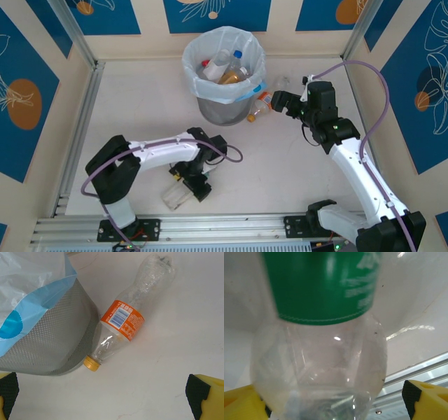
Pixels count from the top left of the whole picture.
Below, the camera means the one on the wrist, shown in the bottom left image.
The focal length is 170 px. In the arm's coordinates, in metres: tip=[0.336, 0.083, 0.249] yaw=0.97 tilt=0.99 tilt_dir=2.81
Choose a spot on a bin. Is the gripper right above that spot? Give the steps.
Bin: pixel (47, 342)
Spot straight below the gripper: (153, 400)
Error right in the picture ≈ -0.123 m
Error up in the picture ≈ 0.072 m
Picture right, in the arm's axes = (cos(yaw), sin(yaw)) = (cos(0.97), sin(0.97)) = (0.565, 0.825)
Picture up, in the arm's axes = (-sin(yaw), cos(yaw)) = (-0.825, 0.565)
Move = error right × picture right + error up × picture up = -0.123 × (0.565, 0.825) + 0.072 × (-0.825, 0.565) = (-0.129, -0.061) m
Goal = tip + move = (0.336, 0.083) + (-0.129, -0.061) = (0.207, 0.022) m
Distance to move = √((-0.129)² + (-0.061)²) = 0.143 m
Lined up (within 0.02 m)? 0.143 ≥ 0.02, so no
